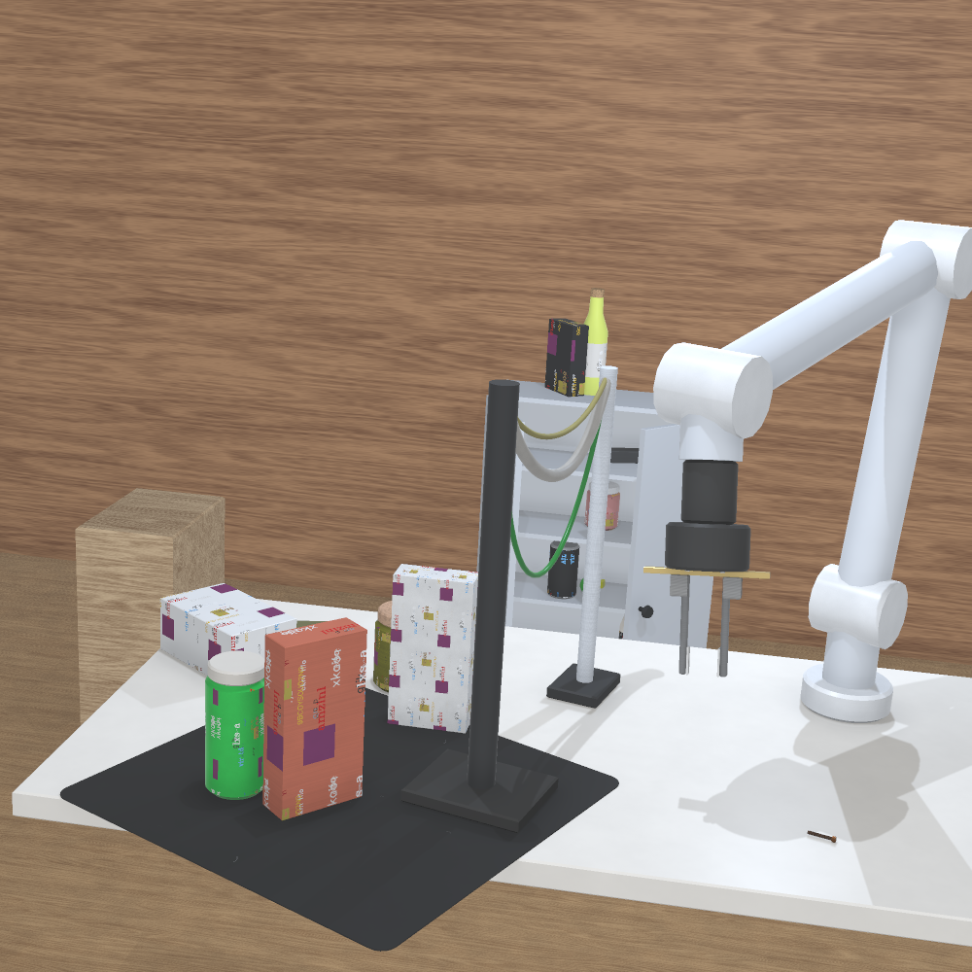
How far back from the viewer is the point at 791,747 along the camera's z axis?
160.5 cm

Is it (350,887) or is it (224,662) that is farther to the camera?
(224,662)

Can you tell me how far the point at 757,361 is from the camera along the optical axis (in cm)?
137.3

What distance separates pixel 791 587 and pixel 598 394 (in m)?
2.373

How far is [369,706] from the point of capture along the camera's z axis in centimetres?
164.8

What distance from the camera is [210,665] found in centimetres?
139.4

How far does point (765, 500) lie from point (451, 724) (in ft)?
7.655

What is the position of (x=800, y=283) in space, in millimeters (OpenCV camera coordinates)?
(801, -516, 3615)

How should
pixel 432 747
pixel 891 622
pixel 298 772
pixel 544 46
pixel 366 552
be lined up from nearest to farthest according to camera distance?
pixel 298 772, pixel 432 747, pixel 891 622, pixel 544 46, pixel 366 552

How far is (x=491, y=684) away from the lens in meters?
1.407

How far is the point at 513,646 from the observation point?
6.065 ft

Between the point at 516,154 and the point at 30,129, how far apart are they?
4.418ft

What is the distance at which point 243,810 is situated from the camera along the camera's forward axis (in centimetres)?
140.1

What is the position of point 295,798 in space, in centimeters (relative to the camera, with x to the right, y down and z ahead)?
(-18.6, 30.6, 138.8)

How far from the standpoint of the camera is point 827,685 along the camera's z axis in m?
1.693

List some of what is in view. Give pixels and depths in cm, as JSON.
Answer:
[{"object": "jar", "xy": [234, 725], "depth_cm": 139.1}]

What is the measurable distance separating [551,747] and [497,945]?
100.7cm

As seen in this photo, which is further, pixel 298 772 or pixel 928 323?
pixel 928 323
